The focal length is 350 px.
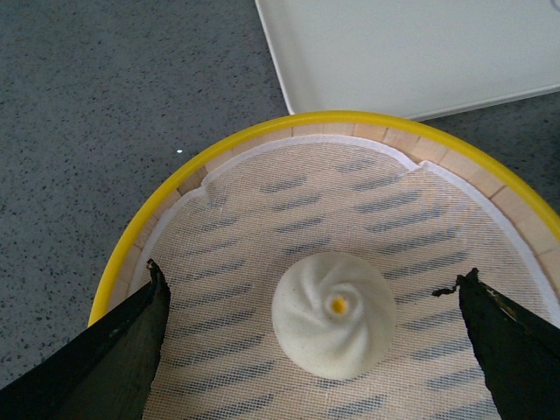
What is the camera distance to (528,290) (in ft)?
0.54

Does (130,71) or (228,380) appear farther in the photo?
(130,71)

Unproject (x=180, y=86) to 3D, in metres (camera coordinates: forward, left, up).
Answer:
(0.283, 0.080, 0.105)

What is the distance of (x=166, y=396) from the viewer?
0.16 m

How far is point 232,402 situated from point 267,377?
1.9 cm

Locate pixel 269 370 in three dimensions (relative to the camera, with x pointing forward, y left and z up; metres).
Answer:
(0.164, 0.005, -0.073)

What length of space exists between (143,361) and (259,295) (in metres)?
0.10

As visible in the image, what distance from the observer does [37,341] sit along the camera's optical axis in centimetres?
20.4

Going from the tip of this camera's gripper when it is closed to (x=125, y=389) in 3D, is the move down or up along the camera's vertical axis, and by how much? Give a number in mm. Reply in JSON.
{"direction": "down", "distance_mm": 17}

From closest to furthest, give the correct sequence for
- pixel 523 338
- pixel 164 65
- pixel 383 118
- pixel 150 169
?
1. pixel 523 338
2. pixel 383 118
3. pixel 150 169
4. pixel 164 65

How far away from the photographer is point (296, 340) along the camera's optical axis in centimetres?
14.6

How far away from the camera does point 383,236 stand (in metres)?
0.19

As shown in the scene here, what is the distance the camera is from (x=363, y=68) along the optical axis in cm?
28.1

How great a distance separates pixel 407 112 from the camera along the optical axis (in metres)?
0.26

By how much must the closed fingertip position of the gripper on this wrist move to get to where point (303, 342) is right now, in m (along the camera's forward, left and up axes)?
(0.043, -0.001, -0.032)

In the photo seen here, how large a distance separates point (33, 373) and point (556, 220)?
0.637ft

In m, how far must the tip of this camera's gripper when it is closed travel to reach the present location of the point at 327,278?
0.05

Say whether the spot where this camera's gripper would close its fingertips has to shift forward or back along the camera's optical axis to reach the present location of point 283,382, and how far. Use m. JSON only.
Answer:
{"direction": "forward", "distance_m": 0.059}

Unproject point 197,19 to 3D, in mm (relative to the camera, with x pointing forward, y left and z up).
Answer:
(321, 76, 181)

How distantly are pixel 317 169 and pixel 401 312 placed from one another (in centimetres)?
9.0

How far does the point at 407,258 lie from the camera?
185mm

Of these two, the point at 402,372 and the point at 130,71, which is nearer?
the point at 402,372

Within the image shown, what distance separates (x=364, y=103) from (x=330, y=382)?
7.74 inches

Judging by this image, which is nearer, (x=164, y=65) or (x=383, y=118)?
(x=383, y=118)

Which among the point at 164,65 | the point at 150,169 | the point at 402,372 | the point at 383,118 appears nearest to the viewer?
the point at 402,372

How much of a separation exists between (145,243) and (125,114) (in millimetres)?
153

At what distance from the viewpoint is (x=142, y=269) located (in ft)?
0.56
